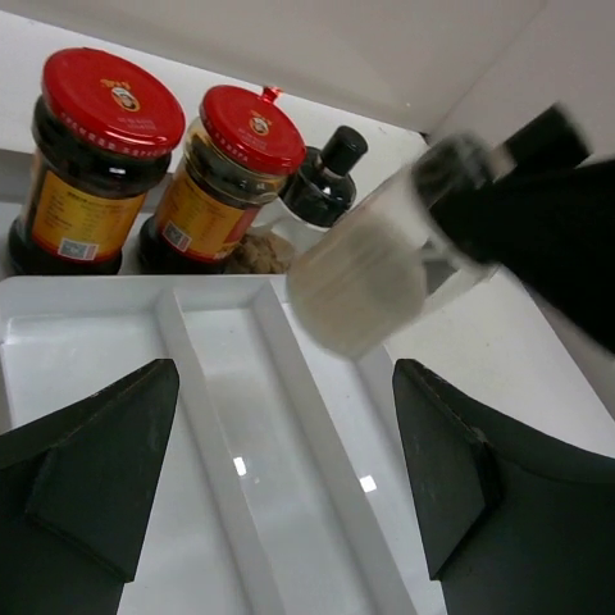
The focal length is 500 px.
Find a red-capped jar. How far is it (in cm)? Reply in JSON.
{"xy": [108, 122], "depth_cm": 21.7}
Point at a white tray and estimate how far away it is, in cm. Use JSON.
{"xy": [285, 509], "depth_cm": 30.9}
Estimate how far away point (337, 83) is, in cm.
70.8
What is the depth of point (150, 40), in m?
0.55
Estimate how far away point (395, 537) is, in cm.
34.3
